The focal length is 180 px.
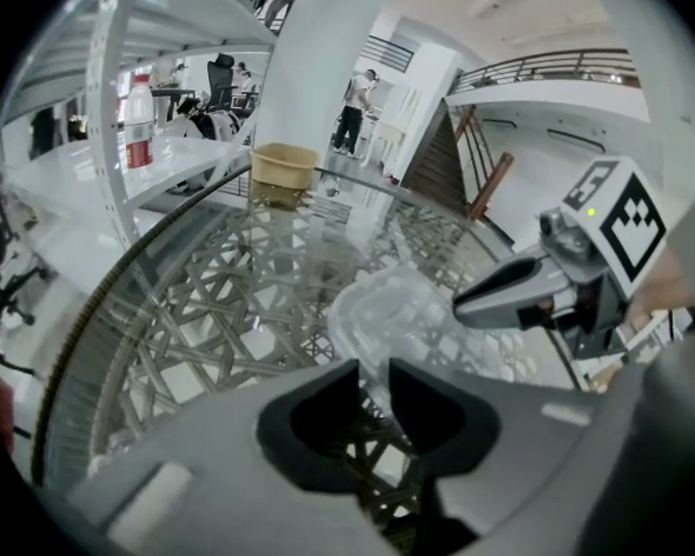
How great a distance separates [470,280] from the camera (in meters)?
0.273

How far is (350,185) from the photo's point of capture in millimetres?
405

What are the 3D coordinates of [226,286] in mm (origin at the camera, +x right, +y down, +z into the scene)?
(-102, 8, 137)

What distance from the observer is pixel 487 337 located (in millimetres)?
187

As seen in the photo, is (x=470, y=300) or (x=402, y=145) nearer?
(x=470, y=300)

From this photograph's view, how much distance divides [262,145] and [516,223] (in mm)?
4580

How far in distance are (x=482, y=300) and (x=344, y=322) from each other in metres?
0.121

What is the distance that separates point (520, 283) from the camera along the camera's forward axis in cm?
10.7

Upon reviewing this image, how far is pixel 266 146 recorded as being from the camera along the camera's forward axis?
307 millimetres

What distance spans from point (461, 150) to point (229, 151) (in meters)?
4.970

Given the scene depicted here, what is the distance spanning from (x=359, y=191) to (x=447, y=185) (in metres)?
3.304

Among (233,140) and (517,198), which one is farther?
(517,198)

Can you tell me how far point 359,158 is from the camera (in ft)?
9.723

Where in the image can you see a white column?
(324,68)

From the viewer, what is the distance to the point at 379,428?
0.318 feet

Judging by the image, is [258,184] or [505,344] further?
[258,184]

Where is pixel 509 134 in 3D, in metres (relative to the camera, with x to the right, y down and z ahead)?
(3.938, -3.639, 2.576)

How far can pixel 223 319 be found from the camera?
0.389ft

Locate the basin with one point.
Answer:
(282, 163)

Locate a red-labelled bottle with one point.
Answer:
(139,104)
